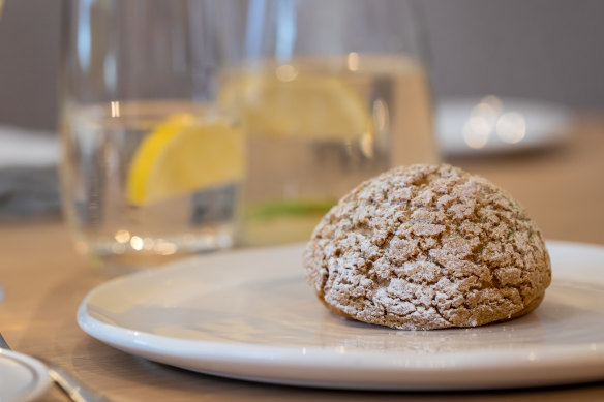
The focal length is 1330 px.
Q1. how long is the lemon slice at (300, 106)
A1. ~66 mm.

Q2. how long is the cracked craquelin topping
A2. ~78 mm.

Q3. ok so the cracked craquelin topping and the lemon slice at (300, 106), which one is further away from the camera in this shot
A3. The lemon slice.

